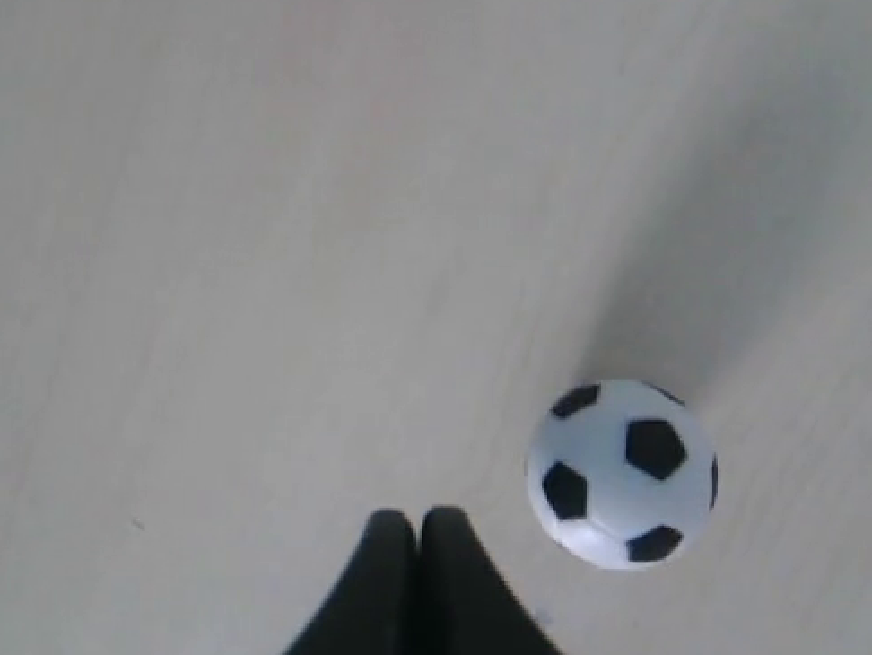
[INFO] axial distance tip to the ball (cm): 3.3
[INFO] the ball side-to-side offset (cm): right 3.4
